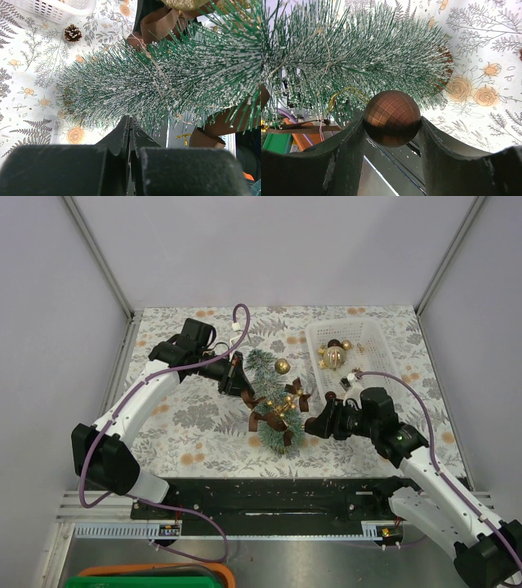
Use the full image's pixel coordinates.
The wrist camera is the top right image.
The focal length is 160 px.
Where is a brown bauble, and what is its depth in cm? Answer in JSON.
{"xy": [391, 118], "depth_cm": 11.7}
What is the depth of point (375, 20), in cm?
15.5
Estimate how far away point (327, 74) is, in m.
0.15
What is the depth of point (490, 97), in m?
0.23
